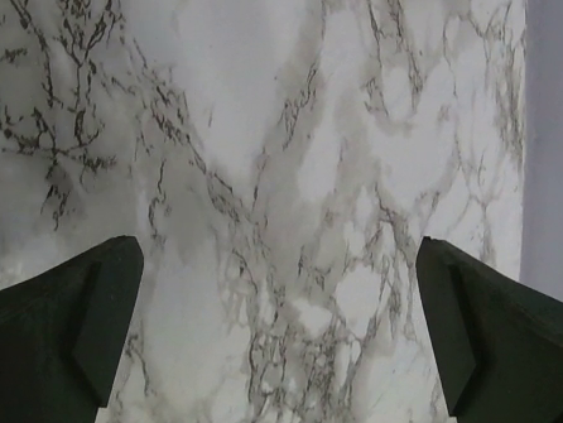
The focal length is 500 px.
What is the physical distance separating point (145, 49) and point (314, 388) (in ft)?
0.713

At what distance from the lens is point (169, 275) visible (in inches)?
7.85

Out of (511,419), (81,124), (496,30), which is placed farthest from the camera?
(496,30)

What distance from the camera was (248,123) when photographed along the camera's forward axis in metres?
0.207

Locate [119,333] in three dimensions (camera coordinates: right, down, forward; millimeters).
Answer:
(-43, 33, 135)

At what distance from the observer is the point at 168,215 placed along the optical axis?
19.1cm

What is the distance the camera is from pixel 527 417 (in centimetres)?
8.0

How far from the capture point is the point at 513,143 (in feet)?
1.401

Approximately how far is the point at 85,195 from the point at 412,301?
10.33 inches

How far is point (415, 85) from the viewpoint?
29.0cm

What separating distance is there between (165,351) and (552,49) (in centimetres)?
38.5

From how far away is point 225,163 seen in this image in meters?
0.204

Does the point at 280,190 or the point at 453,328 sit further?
the point at 280,190

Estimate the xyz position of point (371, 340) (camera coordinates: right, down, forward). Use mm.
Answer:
(60, 86, 332)

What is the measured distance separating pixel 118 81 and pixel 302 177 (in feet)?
0.339

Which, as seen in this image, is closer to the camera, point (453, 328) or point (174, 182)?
point (453, 328)

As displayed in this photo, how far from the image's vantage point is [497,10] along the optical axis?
0.342 metres

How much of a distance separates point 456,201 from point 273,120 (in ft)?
0.688

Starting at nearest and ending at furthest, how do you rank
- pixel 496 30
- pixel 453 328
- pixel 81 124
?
1. pixel 453 328
2. pixel 81 124
3. pixel 496 30

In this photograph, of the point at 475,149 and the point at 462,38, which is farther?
the point at 475,149

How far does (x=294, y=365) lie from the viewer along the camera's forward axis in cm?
27.7

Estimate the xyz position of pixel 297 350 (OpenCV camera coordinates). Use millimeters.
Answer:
(9, 76, 275)

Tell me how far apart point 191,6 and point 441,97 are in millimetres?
197
